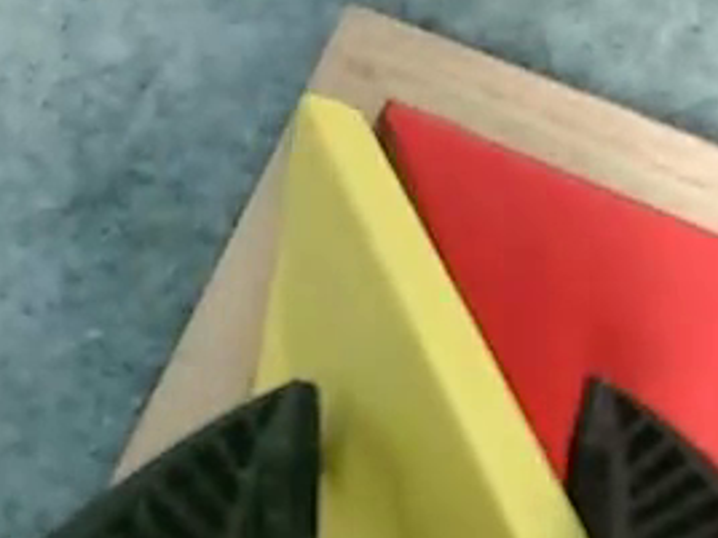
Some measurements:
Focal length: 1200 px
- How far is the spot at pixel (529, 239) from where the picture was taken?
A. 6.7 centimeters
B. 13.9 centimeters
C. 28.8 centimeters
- B. 13.9 centimeters
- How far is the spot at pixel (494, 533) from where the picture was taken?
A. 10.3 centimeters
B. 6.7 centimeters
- A. 10.3 centimeters
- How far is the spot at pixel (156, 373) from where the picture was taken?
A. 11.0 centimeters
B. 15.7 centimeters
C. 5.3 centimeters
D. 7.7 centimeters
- B. 15.7 centimeters
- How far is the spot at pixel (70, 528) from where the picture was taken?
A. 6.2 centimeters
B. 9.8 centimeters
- B. 9.8 centimeters
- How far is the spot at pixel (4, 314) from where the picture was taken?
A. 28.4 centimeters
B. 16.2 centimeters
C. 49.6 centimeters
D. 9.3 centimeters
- B. 16.2 centimeters
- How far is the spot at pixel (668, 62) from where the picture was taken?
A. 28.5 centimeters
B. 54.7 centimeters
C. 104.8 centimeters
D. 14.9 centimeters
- D. 14.9 centimeters
